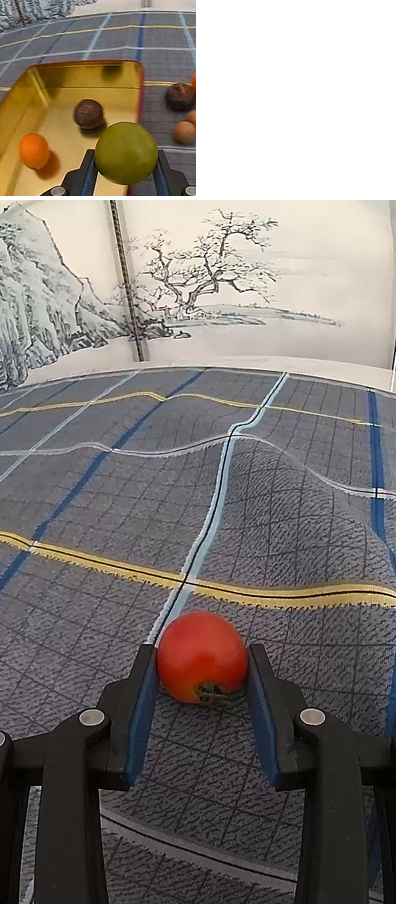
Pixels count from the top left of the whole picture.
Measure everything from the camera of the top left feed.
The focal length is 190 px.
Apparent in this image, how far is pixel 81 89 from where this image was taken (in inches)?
11.57

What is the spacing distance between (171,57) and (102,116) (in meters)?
0.18

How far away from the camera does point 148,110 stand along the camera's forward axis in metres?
0.24

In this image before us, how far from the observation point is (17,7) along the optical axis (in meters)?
0.65

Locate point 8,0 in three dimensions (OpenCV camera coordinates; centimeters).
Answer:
(-36.8, -38.5, 62.8)

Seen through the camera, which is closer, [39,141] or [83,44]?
[39,141]

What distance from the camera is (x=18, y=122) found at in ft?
0.86

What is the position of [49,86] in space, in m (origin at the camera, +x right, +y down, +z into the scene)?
(-0.081, -0.019, 0.309)

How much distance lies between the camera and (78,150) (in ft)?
0.71

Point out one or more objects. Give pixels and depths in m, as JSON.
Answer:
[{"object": "gold tin tray", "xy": [10, 175], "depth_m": 0.206}, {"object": "green round fruit", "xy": [126, 152], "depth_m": 0.090}, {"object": "dark brown fruit", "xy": [88, 113], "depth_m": 0.222}]

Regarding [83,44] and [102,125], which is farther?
[83,44]

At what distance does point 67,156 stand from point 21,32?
53.4cm

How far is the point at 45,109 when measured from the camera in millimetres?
279

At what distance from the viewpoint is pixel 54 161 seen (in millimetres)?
211

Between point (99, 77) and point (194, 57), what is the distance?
0.586 feet

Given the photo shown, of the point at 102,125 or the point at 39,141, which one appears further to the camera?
the point at 102,125

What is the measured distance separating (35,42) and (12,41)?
122 millimetres

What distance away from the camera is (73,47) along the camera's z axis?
408 mm
